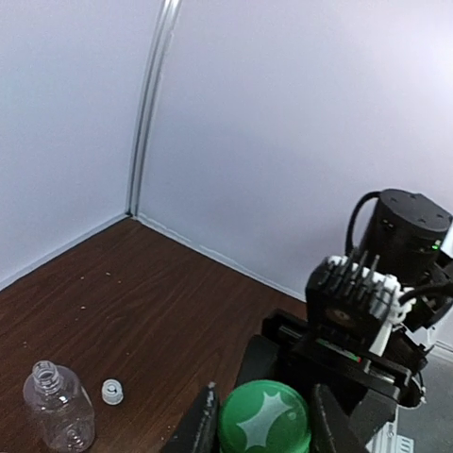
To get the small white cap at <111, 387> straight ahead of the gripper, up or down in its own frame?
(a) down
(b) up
a
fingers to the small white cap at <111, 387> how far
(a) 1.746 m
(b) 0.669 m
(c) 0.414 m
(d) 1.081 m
c
